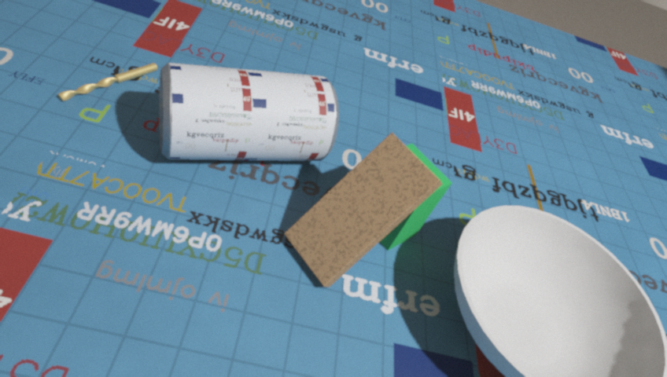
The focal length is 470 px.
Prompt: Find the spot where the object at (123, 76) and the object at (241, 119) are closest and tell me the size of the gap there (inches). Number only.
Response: 2

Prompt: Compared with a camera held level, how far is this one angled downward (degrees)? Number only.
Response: 45

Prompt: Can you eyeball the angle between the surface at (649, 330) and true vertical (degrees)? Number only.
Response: 17

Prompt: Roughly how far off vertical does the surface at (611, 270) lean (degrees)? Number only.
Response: 17

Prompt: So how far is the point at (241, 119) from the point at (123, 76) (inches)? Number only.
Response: 5

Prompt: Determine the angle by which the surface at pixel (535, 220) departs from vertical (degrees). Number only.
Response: 17

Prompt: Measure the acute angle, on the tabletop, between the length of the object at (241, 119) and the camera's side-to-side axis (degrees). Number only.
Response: 16

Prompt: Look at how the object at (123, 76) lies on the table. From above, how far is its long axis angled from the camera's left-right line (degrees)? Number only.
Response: 51

